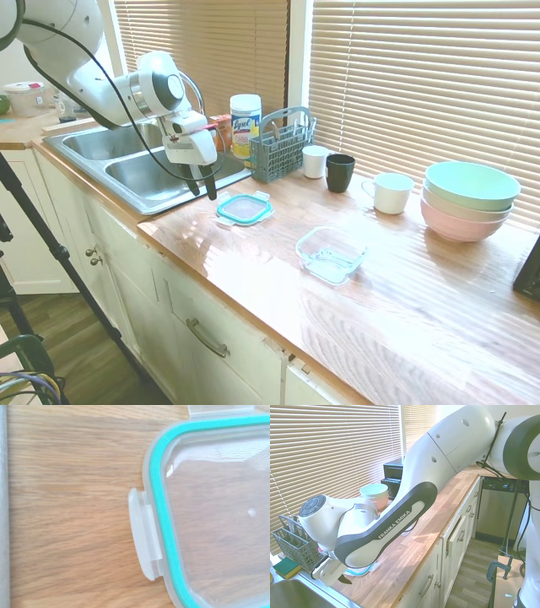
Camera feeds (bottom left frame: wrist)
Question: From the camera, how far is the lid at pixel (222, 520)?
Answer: It's 20.9 centimetres away.

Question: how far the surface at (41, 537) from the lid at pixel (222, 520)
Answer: It's about 11.1 centimetres.

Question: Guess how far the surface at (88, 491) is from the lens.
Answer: Close to 18.8 centimetres.

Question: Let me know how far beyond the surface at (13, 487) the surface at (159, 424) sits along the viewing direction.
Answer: Depth difference is 3.5 centimetres.

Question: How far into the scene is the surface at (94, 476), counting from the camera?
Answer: It's about 19.1 centimetres away.

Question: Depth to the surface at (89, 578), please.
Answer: About 17.8 centimetres from the camera.

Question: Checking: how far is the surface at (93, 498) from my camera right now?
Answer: The camera is 18.8 centimetres from the surface at (93, 498).

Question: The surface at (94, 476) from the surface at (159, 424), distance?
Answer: Looks like 5.6 centimetres.

